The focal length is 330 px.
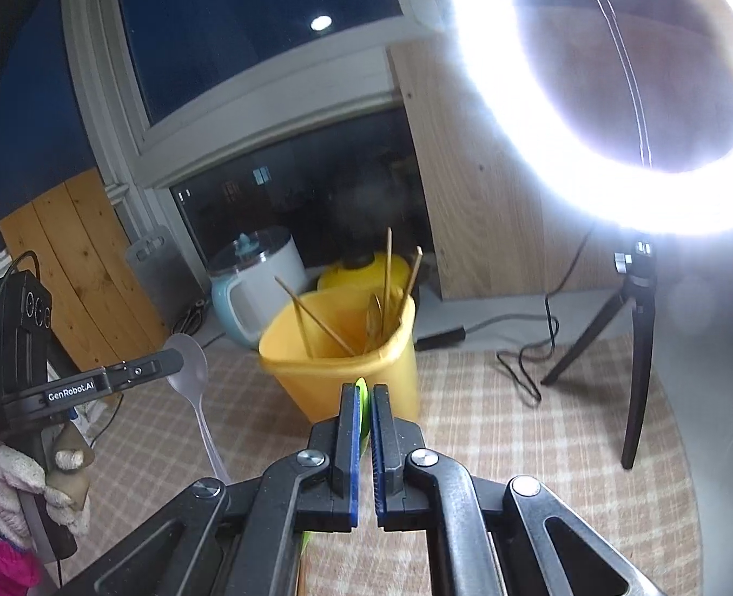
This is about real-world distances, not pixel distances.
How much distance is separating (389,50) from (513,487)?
1.692 feet

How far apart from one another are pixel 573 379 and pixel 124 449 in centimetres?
68.1

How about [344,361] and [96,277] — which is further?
[96,277]

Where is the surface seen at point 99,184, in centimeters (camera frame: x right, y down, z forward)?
(-59.0, -25.6, 53.0)

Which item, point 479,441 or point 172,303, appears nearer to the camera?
point 479,441

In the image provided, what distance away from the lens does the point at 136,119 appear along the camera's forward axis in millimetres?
549

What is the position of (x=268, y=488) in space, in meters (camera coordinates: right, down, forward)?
(-0.021, 0.042, 0.063)

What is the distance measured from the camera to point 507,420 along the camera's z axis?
12.81 inches

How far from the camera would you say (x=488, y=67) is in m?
0.360

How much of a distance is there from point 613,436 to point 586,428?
35 mm

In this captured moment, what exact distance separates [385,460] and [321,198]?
62.7cm

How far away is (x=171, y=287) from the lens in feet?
2.386

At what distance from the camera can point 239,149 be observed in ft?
1.854

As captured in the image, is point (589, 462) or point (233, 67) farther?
point (233, 67)

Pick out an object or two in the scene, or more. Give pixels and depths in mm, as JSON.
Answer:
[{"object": "yellow utensil cup", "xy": [350, 361], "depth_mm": 264}]

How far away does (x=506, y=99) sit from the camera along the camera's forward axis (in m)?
0.375

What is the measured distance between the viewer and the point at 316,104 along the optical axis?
475 millimetres

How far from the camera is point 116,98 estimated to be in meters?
0.506
